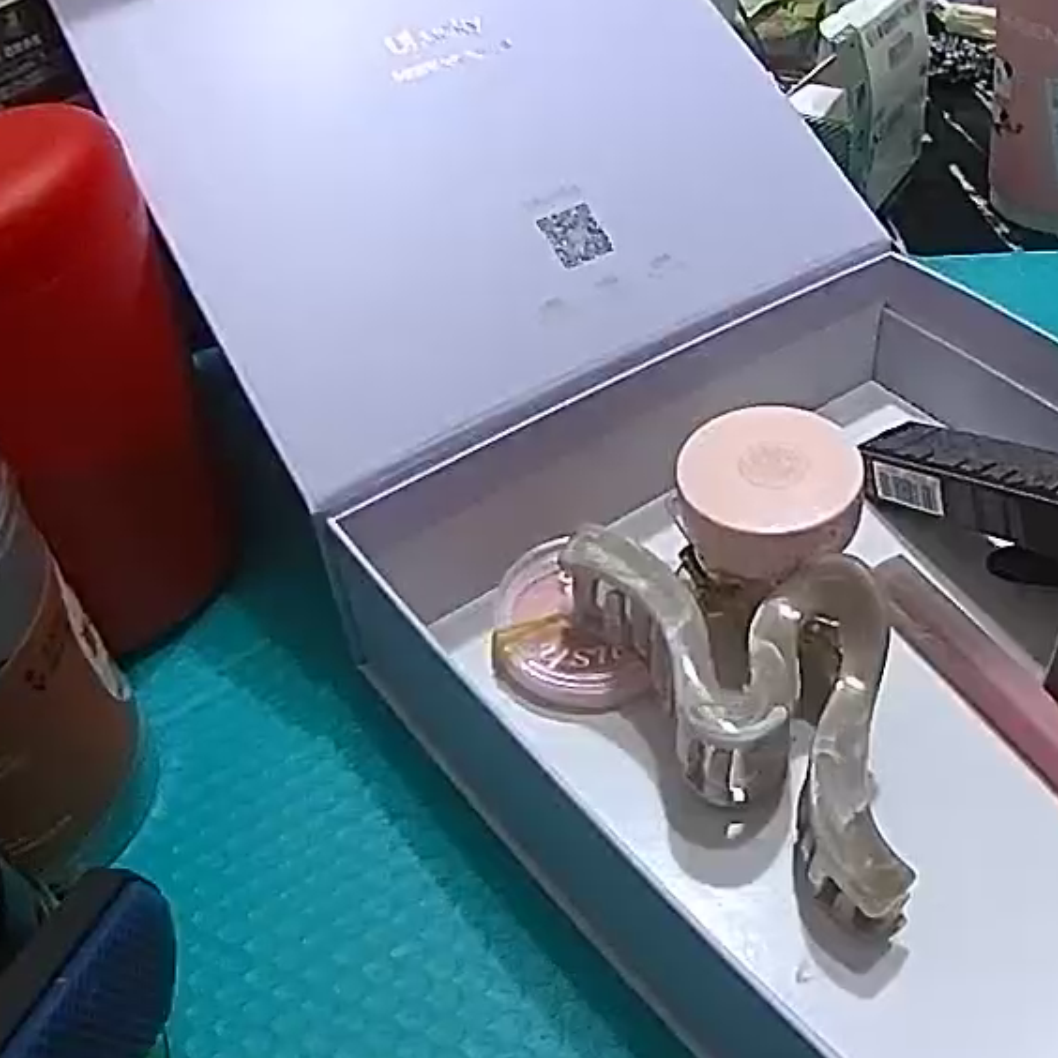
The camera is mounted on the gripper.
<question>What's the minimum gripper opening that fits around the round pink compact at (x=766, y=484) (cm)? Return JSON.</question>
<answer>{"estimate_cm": 5}</answer>
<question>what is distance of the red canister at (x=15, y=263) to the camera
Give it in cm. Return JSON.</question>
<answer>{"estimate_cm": 25}</answer>
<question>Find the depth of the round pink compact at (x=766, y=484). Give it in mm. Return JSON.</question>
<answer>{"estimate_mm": 299}</answer>
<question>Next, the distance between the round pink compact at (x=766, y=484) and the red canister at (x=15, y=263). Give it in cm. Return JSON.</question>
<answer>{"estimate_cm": 20}</answer>
